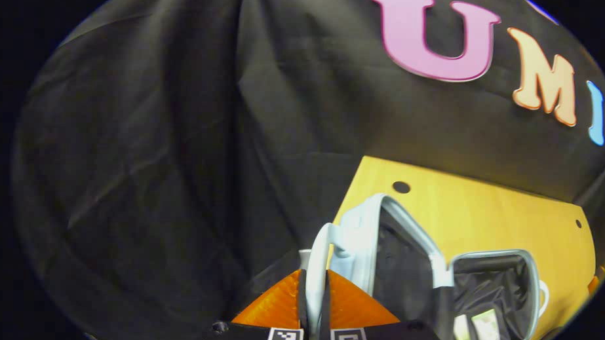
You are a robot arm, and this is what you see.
In terms of distance from the camera, by what margin does the spot at column 414, row 90 exceed the spot at column 359, row 329? [cm] Digits only.
Answer:
41.5
Which is closer to where the photo was taken from, the spot at column 275, row 138 or the spot at column 302, row 238?
Answer:
spot at column 275, row 138
Find the depth of the spot at column 275, row 170. [cm] Digits only.
Answer:
82.4
If I'm looking through this camera, how far away is the spot at column 351, row 39? [cm] Digits only.
Answer:
43.9
i need the depth for the spot at column 321, row 266
[cm] Digits only.
Answer:
12.2
